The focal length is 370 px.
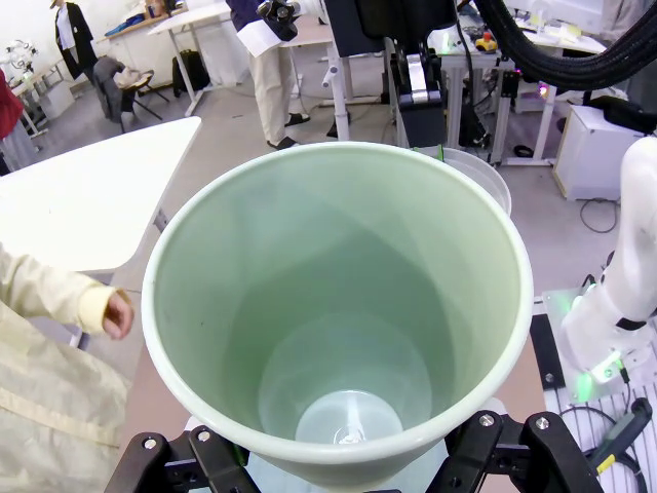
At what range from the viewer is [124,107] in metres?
2.883

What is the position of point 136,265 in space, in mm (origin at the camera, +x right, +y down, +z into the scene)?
(-1047, 71, 1866)

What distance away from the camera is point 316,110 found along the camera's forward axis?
270.6 centimetres

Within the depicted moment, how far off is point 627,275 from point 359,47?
468 millimetres

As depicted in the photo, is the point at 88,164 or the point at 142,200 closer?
the point at 142,200

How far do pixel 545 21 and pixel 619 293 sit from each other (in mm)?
1658

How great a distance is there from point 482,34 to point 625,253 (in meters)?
1.654

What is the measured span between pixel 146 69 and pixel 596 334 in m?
4.240

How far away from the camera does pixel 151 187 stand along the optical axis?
85.0 centimetres

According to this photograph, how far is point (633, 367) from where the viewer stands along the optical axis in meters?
0.492

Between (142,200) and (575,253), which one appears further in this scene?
(575,253)

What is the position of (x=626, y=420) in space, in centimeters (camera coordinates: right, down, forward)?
(50.8, 28.4, 43.4)

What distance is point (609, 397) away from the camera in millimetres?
498

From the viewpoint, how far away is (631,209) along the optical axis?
371mm

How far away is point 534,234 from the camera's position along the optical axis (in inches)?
66.84

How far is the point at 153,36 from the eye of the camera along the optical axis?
3.017 meters

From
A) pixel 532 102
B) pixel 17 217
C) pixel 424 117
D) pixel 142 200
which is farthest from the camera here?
pixel 532 102
